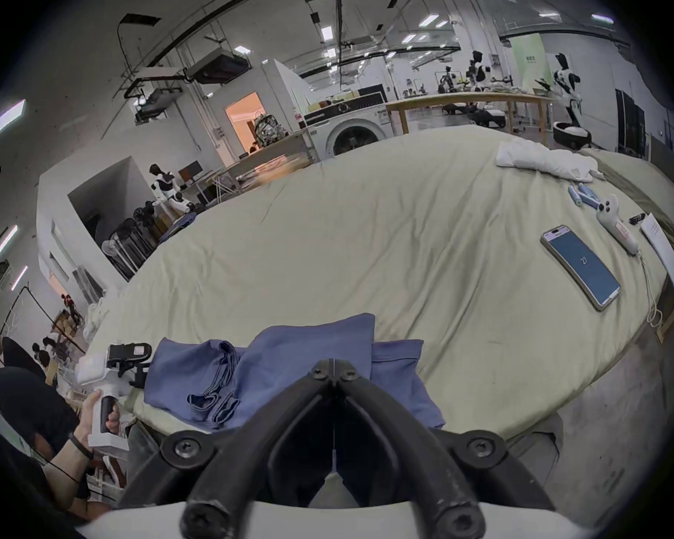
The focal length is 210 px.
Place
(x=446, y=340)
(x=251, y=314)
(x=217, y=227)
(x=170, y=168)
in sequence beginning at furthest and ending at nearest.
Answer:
(x=170, y=168) > (x=217, y=227) > (x=251, y=314) > (x=446, y=340)

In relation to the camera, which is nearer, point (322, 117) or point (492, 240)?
point (492, 240)

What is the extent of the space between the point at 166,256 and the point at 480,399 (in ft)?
3.697

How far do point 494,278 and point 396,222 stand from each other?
0.673ft

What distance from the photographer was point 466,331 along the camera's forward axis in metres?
0.199

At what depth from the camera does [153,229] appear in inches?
139.48

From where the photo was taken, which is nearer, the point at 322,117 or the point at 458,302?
the point at 458,302

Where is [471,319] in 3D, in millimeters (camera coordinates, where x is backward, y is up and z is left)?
(-205, -57, -152)

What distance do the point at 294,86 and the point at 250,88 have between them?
145.8cm

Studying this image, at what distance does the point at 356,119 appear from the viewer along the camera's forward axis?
1252 millimetres

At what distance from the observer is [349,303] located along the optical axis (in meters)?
0.289

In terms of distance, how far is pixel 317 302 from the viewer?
31.0 centimetres

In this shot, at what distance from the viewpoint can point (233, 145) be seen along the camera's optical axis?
532.1cm

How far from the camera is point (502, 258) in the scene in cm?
23.8

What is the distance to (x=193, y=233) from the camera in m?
0.851

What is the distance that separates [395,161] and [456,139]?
1.072ft

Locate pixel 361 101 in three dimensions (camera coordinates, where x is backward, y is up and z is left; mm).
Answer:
(-1168, 1167, -178)

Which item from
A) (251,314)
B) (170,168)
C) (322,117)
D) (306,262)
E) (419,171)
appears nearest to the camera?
(251,314)

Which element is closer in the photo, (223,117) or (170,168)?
(170,168)

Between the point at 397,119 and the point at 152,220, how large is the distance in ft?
16.152

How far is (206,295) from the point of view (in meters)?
0.422

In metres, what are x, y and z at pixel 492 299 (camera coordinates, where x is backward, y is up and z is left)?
(-0.209, -0.036, -0.186)

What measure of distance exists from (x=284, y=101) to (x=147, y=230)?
4974 millimetres
